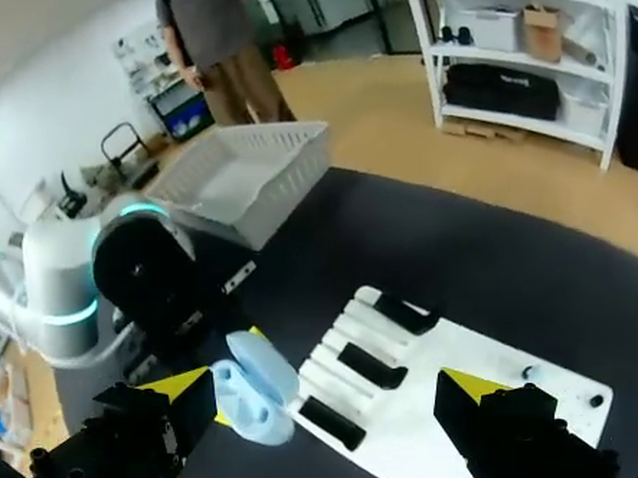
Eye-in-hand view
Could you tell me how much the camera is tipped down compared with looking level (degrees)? 43
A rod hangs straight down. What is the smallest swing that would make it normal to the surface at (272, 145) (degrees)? 75
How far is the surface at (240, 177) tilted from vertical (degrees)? 88
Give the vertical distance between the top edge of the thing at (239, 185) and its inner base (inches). 2.9
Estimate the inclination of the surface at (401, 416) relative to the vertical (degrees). 90
